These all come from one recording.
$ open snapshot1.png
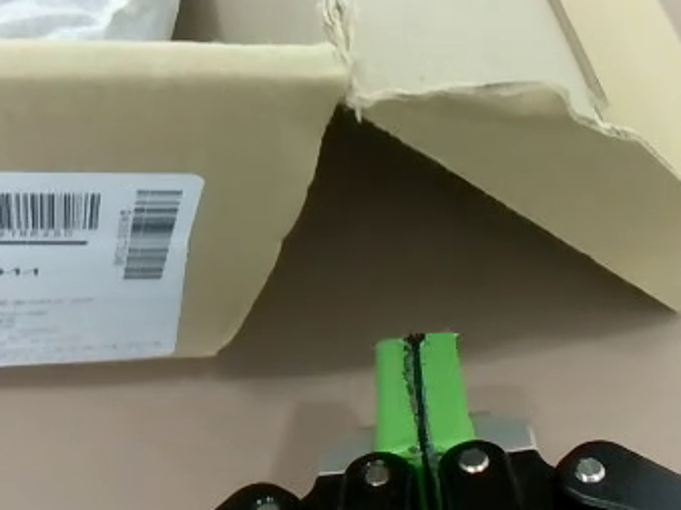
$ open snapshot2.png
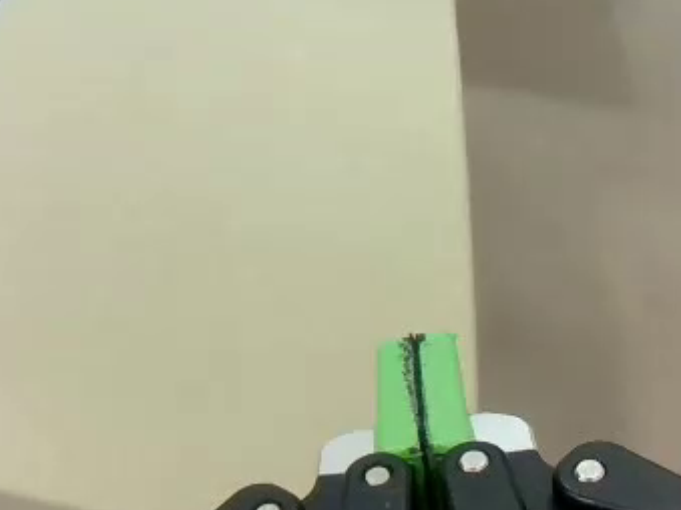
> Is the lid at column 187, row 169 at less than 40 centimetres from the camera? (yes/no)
Yes
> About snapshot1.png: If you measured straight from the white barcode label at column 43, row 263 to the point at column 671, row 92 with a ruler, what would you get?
25.7 centimetres
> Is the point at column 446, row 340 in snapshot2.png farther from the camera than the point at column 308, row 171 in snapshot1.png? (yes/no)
Yes
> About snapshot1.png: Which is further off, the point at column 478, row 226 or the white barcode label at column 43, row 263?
The point at column 478, row 226
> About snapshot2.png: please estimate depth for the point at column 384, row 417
13.0 centimetres
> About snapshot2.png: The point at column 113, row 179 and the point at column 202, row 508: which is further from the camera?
The point at column 113, row 179
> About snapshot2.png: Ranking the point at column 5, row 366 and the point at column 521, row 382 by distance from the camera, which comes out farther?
The point at column 521, row 382
